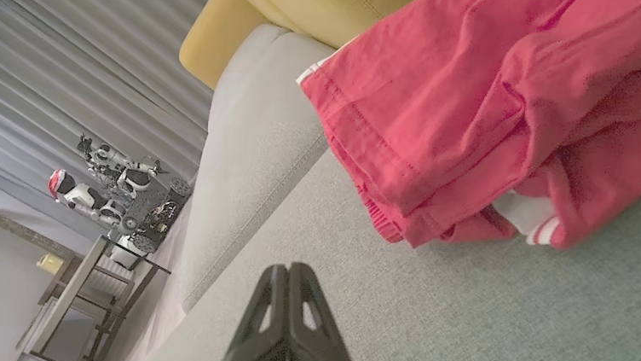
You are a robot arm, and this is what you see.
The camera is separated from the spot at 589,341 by 158 mm.
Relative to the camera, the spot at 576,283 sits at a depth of 174 mm.
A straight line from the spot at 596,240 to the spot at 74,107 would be 4179 mm long.
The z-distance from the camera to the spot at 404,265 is 248 mm.
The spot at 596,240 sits 178 mm from the camera.
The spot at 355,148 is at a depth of 229 mm.
